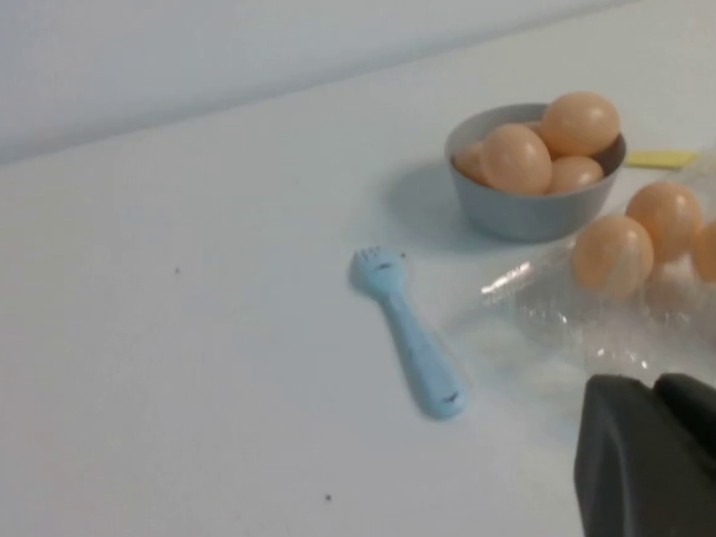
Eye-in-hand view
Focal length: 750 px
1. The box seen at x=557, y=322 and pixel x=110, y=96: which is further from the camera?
Pixel x=110, y=96.
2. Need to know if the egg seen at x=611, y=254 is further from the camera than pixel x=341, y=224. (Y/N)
N.
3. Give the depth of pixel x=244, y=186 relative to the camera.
61.4 centimeters.
